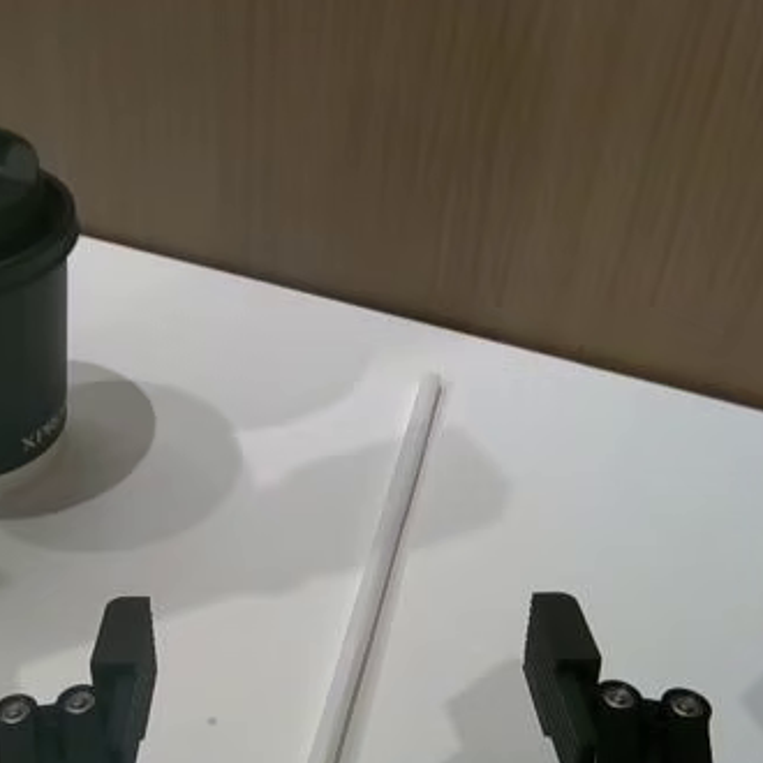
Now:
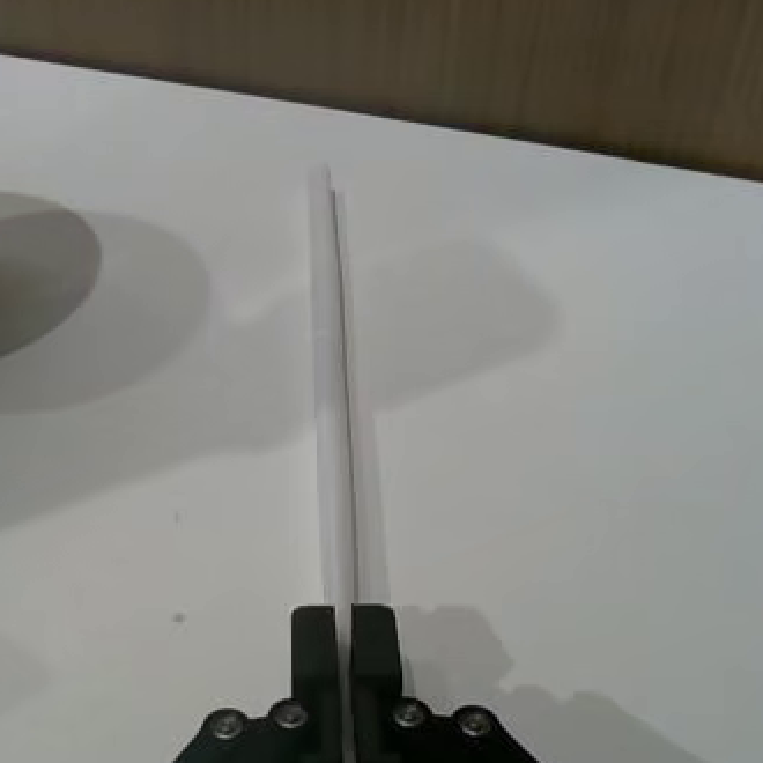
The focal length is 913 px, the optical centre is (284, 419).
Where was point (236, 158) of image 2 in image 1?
[265, 342]
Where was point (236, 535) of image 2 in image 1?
[256, 659]
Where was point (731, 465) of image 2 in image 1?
[633, 626]
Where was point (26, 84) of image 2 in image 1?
[95, 262]
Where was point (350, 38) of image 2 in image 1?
[361, 250]
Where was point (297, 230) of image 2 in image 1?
[311, 409]
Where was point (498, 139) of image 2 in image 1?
[476, 338]
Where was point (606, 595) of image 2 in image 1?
[529, 722]
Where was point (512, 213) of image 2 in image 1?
[482, 405]
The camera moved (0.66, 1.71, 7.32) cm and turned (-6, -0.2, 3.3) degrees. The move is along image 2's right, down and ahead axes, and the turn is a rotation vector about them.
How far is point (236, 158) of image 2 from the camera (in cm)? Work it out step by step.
In image 1: (265, 342)
Lens distortion: small
Corrected for the turn = (265, 342) rotated by (6, 0.2, -3.3) degrees = (261, 246)
Shift in y = 246 - 158 = 88 px
Pixels from centre = 246 - 419 = -173 px
Depth = (focal length * move down - pixels from centre * move ahead) / shift = (913 * 1.71 - (-173) * 7.32) / 88 = (1561.23 - (-1266.36)) / 88 = 2827.59 / 88 = 32.1 cm
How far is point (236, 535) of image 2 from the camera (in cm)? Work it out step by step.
In image 1: (256, 659)
Lens distortion: small
Corrected for the turn = (256, 659) rotated by (6, 0.2, -3.3) degrees = (271, 560)
Shift in x = 271 - 236 = 35 px
Pixels from centre = 271 - 284 = -13 px
Depth = (focal length * move right - pixels from centre * move ahead) / shift = (913 * 0.66 - (-13) * 7.32) / 35 = (602.58 - (-95.16)) / 35 = 697.74 / 35 = 19.9 cm
